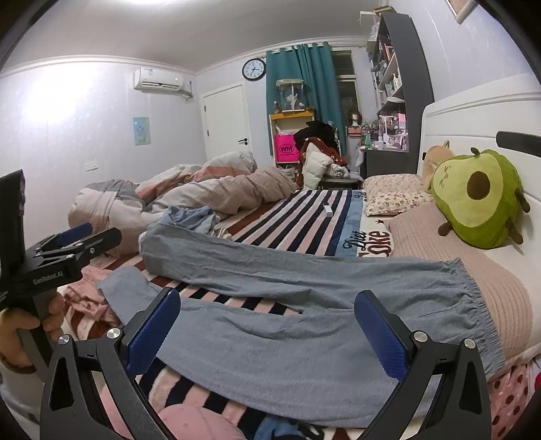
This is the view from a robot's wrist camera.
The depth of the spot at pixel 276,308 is 43.2 cm.
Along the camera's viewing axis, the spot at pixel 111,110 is 178.1 cm out.
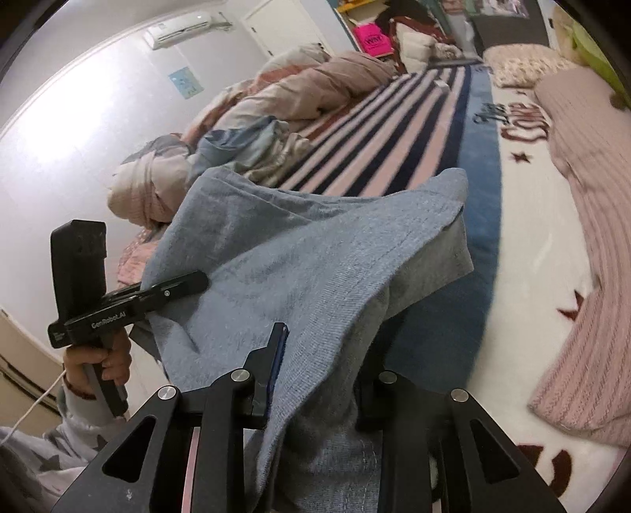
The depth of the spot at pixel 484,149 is 26.7 cm.
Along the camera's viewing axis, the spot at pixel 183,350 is 15.9 cm out.
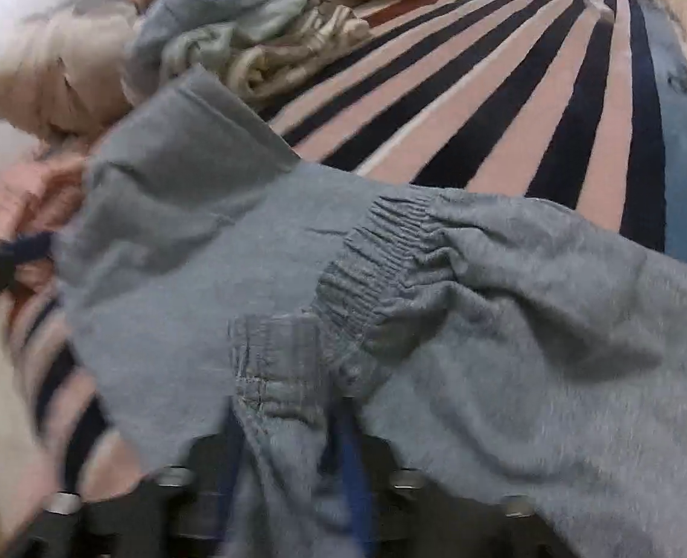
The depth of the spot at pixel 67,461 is 15.3 cm.
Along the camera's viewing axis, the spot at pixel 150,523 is 5.3 cm out.
